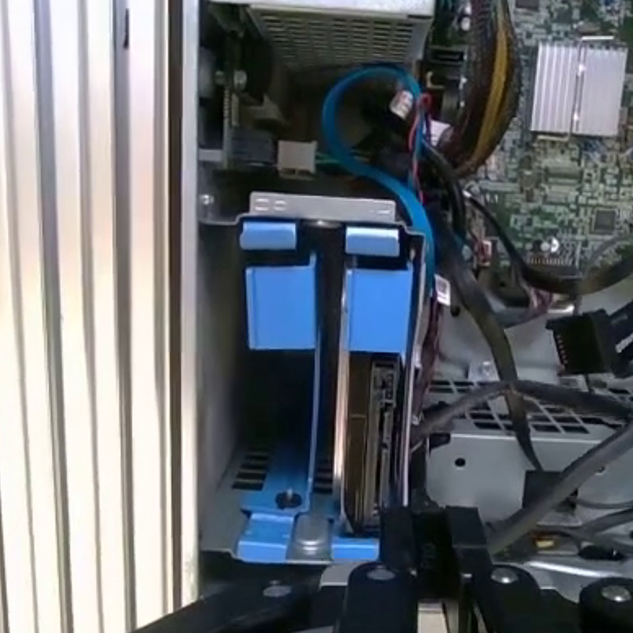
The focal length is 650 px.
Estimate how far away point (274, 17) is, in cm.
18.4
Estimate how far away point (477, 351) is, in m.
0.356
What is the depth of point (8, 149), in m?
0.338
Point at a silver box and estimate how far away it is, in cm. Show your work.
Location: (578, 85)
Opposite edges: (574, 134), (583, 43)
Size in the image = sqrt((583 - 574)**2 + (134 - 43)**2) = 91 px
Real size ~ 4.2 cm
Depth = focal length * real size / size in the image = 650 * 4.2 / 91 = 30.0 cm
